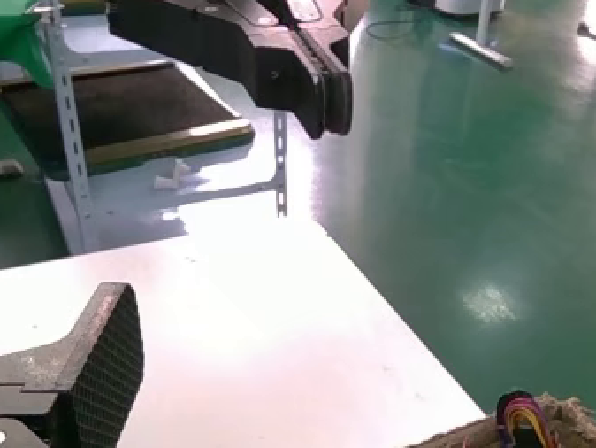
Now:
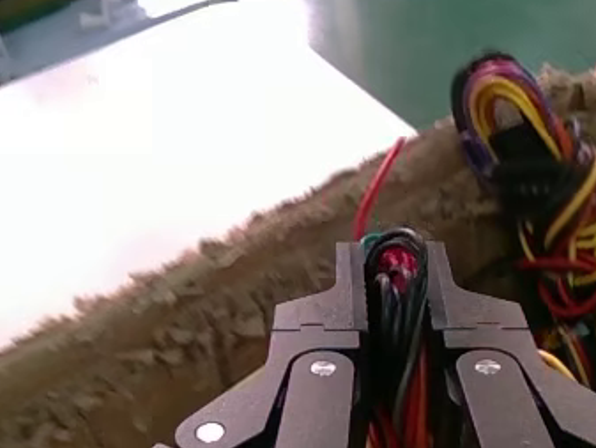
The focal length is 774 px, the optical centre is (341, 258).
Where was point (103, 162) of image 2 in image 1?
[193, 329]
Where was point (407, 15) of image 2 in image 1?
[419, 218]
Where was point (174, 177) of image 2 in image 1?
[248, 354]
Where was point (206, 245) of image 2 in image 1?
out of view
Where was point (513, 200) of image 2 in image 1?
out of view
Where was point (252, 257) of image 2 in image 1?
out of view
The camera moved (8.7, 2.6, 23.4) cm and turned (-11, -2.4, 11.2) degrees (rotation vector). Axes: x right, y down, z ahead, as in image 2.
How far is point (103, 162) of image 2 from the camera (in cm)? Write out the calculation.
Match in image 1: (193, 329)
Lens distortion: small
Without the rotation = (193, 329) rotated by (11, 2.4, -11.2) degrees = (229, 205)
Parallax in x = 229 − 103 = 126 px
Pixels from centre = 229 − 341 = -112 px
Depth = (focal length × move right − pixels from centre × move ahead) / parallax = (774 × 8.7 − (-112) × 23.4) / 126 = (6733.8 − (-2620.8)) / 126 = 9354.6 / 126 = 74.2 cm
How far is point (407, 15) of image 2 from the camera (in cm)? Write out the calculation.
Match in image 1: (419, 218)
Lens distortion: small
Without the rotation = (419, 218) rotated by (11, 2.4, -11.2) degrees = (430, 48)
Parallax in y = 48 − 15 = 33 px
Pixels from centre = 48 − 258 = -210 px
Depth = (focal length × move down − pixels from centre × move ahead) / parallax = (774 × 2.6 − (-210) × 23.4) / 33 = (2012.4 − (-4914)) / 33 = 6926.4 / 33 = 209.9 cm
